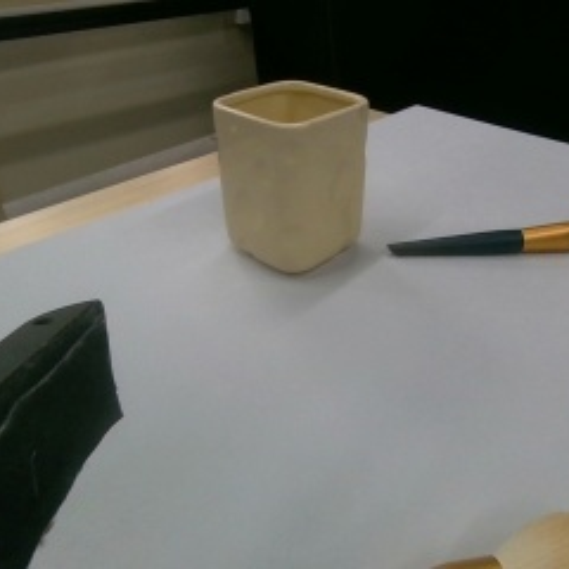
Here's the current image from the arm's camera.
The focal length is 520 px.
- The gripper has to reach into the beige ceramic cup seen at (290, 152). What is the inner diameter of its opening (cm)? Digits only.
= 8.1
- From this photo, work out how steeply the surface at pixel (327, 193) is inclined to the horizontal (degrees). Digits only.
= 89
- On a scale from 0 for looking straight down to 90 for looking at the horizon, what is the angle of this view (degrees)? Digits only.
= 55
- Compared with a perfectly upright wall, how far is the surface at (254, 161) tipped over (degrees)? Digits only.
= 2
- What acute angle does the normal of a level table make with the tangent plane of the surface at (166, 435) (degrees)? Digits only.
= 90
